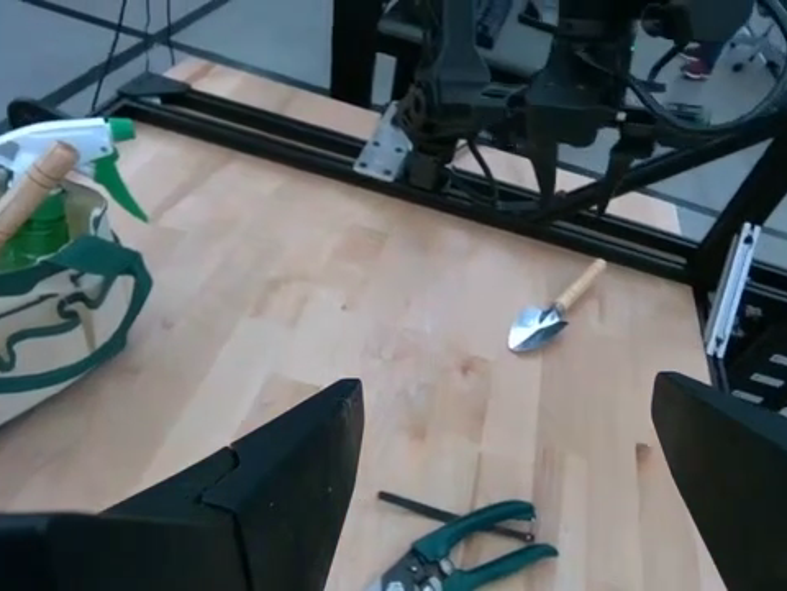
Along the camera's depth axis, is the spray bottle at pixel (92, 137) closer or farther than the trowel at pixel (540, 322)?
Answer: closer
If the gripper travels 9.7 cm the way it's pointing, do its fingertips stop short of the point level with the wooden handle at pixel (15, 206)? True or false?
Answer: True
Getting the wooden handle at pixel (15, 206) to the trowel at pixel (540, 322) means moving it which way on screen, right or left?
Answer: right
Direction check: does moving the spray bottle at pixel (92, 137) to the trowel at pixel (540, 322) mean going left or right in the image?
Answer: right
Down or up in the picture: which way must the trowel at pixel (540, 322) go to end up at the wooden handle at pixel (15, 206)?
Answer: up
